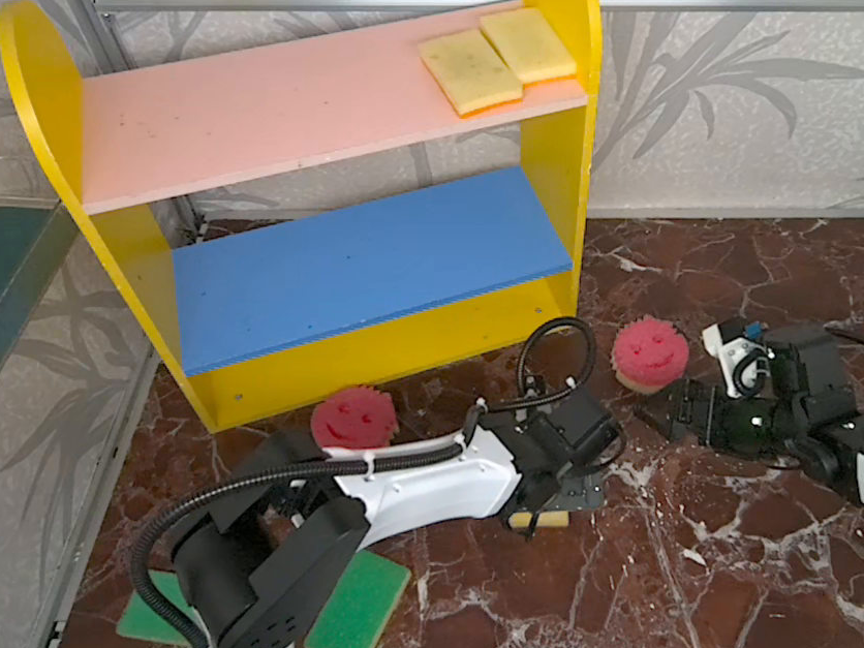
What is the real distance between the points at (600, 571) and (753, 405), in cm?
27.3
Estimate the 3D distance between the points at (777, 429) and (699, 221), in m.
0.55
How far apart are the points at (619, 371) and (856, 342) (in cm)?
32.8
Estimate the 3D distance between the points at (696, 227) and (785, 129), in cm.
20.1
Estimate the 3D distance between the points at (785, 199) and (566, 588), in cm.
74.7
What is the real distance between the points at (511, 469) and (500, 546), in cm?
31.9
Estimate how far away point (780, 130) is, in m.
1.17
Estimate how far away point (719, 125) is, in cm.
116.0
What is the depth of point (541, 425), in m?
0.72
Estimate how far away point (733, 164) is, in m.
1.22
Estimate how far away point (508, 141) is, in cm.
117.4
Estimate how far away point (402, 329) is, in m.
0.95
